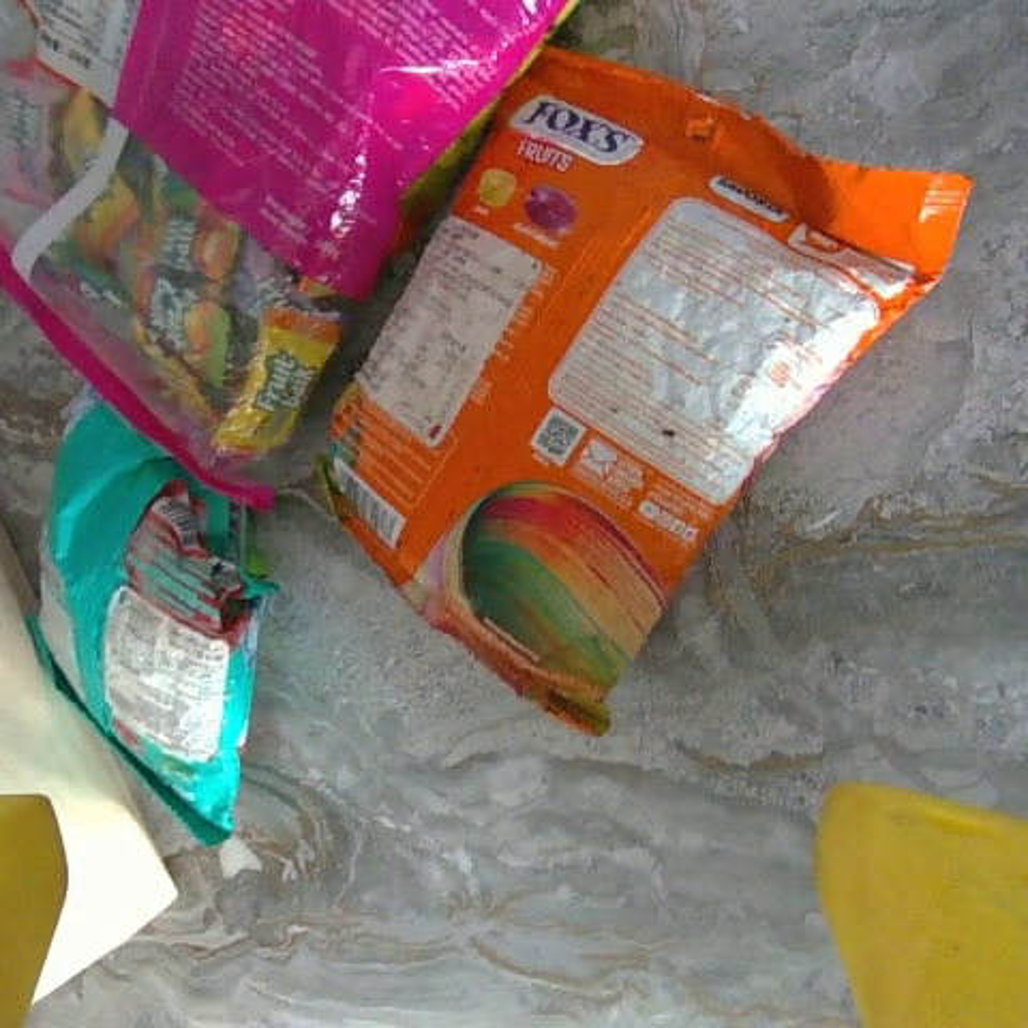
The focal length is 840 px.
Prompt: If a strip of tape covers one side edge of the picture far enough to hide the orange packet at [649, 279] but not the teal packet at [155, 590], which edge is it on: right or left?
Response: Right

Prompt: If a curtain were drawn across the photo starting from the right edge, would the teal packet at [155, 590] be hidden before the centre is?
Response: No

